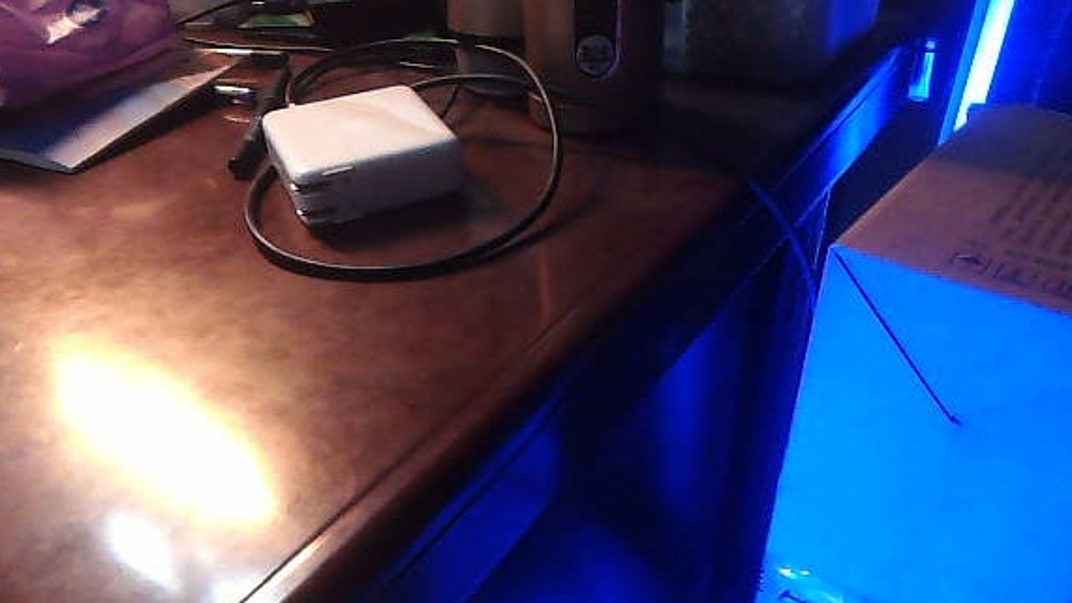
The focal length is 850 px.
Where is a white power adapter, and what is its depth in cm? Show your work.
Position in the image: (355, 154)
Edge pixels: (279, 173), (449, 131)
Apparent size = sqrt((449 - 279)^2 + (173 - 131)^2) = 175 px
Actual size: about 8.0 cm
Depth = focal length * actual size / apparent size = 850 * 8.0 / 175 = 38.9 cm
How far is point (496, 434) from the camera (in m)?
0.28
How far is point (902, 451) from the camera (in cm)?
32.3
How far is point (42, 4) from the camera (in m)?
0.48
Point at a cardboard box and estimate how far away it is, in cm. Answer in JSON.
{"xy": [947, 506], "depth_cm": 32.2}
